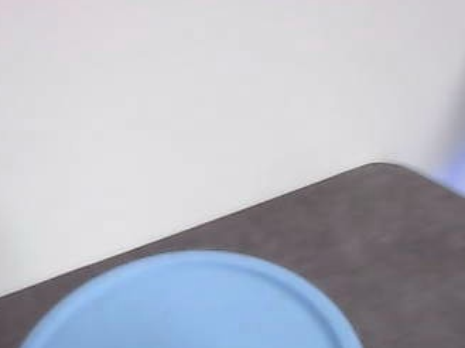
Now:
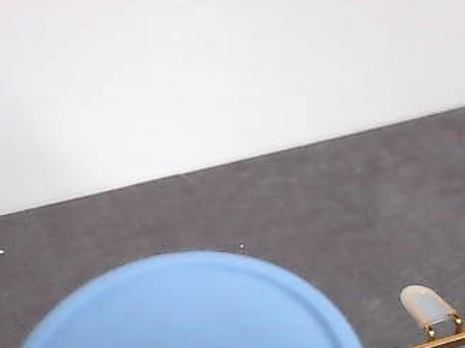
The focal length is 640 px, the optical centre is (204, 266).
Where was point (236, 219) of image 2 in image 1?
hidden
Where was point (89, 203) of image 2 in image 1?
[17, 298]
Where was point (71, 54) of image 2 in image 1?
out of view
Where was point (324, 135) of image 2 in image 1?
[204, 220]
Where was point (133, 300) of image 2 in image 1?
moved
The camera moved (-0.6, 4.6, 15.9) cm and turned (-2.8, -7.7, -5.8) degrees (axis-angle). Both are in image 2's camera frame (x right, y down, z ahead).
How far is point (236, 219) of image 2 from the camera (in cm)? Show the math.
Same point in image 1: hidden, so can't triangulate
Estimated depth ~ 63.0 cm
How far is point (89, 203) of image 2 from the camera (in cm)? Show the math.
Same point in image 1: (17, 298)
Lens distortion: small
Corrected for the turn = (17, 298) rotated by (2.8, 7.7, 5.8) degrees = (107, 252)
Shift in y = 252 - 203 = 49 px
Pixels from centre = 252 - 266 = -14 px
Depth = (focal length * move down - pixels from centre * move ahead) / shift = (640 * 4.6 - (-14) * 15.9) / 49 = (2944 - (-222.6)) / 49 = 3166.6 / 49 = 64.6 cm
